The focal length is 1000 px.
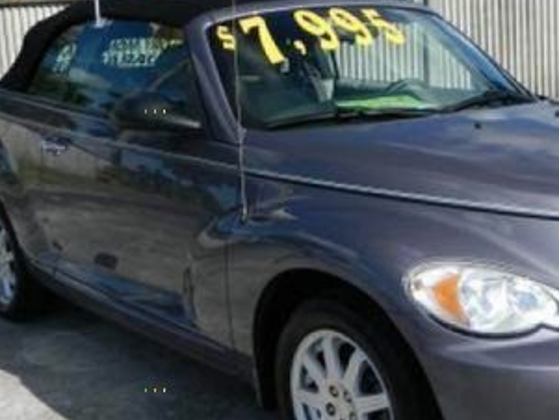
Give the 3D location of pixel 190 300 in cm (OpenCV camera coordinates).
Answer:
(-33, 34, 380)

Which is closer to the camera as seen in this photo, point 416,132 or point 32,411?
point 416,132

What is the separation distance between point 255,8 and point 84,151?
1022 millimetres

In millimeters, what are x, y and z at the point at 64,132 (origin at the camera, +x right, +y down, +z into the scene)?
(-985, -356, 4707)

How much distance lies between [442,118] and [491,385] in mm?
1288

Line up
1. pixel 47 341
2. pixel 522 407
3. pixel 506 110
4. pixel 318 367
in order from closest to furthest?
1. pixel 522 407
2. pixel 318 367
3. pixel 506 110
4. pixel 47 341

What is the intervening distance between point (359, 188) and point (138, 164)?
1.24 meters

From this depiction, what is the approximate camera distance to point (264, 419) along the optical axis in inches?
158

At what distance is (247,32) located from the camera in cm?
396

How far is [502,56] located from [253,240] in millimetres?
10739

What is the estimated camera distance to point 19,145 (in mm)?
5207

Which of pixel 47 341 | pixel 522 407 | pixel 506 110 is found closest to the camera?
pixel 522 407

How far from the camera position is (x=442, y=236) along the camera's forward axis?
9.41 ft

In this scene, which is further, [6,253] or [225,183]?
[6,253]

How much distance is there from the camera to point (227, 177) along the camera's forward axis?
3.57 meters

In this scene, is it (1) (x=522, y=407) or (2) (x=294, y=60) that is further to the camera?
(2) (x=294, y=60)

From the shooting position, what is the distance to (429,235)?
2.89 meters

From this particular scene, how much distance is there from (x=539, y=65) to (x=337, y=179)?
11.0m

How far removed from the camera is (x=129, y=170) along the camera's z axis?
4125 millimetres

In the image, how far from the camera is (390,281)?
284cm

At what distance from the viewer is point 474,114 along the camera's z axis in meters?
3.76

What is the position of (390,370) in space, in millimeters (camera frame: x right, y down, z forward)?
(321, 462, 2881)

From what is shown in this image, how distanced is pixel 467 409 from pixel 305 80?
160cm
